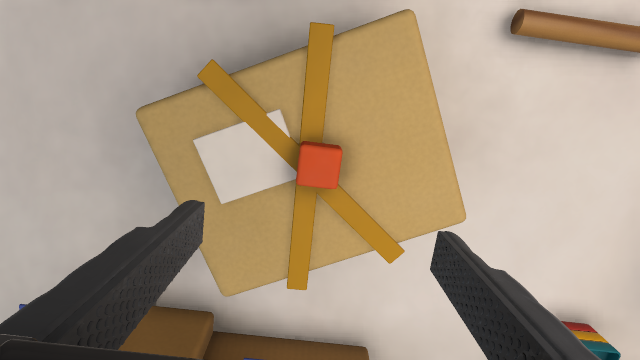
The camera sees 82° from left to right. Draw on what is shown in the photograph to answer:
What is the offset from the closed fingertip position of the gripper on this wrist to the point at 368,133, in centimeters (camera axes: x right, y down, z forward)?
(4.7, -7.6, 15.2)

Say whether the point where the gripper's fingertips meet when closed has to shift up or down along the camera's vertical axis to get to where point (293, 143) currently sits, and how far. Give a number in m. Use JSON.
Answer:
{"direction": "up", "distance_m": 0.067}

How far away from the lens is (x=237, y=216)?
1.246 ft

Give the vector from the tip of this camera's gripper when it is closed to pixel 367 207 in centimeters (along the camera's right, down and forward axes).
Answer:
(4.9, -0.3, 17.3)

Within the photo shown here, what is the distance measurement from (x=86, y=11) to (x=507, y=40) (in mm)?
535

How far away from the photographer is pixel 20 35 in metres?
0.469

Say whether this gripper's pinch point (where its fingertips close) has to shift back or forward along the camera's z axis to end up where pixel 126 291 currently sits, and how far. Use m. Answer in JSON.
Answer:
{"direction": "back", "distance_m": 0.086}

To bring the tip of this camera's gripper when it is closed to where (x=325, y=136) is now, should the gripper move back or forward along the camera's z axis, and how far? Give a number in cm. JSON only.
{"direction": "forward", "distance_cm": 15.2}

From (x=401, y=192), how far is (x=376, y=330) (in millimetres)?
320

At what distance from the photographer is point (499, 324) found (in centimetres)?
13.3

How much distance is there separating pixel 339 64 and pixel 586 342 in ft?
1.806

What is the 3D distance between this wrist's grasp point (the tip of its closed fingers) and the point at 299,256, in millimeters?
191

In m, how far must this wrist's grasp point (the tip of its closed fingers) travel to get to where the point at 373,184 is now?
0.177

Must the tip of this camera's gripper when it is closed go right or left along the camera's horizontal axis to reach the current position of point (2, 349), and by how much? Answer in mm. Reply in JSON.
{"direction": "left", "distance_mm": 58}

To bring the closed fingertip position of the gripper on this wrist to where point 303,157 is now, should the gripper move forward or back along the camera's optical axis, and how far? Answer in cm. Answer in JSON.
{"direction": "forward", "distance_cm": 13.3}

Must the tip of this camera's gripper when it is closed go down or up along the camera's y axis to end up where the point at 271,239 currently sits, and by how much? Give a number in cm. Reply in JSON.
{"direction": "down", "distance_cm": 3.1}

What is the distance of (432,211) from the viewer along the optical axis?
0.381 metres

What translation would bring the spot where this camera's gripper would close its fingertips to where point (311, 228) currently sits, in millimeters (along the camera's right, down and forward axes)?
(-9, 19, 175)

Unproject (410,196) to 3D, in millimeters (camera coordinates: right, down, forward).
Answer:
(92, 17, 376)

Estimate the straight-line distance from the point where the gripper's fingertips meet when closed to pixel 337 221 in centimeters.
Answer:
17.8
